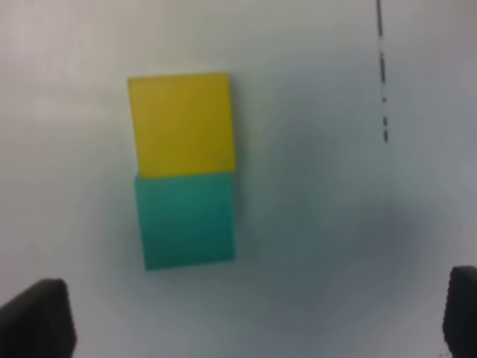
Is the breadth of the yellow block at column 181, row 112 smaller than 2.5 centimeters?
No

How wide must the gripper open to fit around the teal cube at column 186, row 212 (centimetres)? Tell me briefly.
Maybe 4.1 centimeters.

